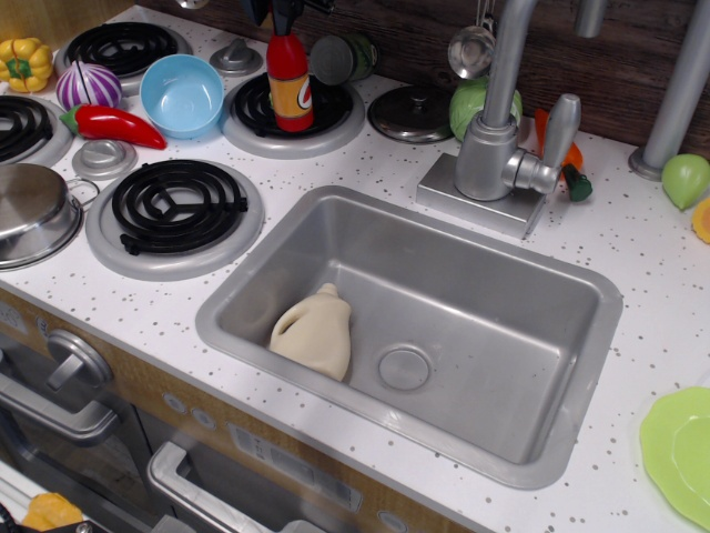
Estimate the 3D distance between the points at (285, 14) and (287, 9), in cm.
0.8
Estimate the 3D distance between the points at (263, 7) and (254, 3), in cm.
1.9
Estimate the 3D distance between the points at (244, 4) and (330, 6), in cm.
7.4
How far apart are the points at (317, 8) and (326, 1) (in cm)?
1.0
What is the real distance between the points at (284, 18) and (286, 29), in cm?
1.5
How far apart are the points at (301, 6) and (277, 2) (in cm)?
3.8
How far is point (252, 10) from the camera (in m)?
0.504
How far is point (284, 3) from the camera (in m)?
0.473
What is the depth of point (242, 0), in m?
0.497
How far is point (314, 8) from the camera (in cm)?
47.8
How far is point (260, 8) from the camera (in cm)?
51.5
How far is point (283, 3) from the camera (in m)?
0.474
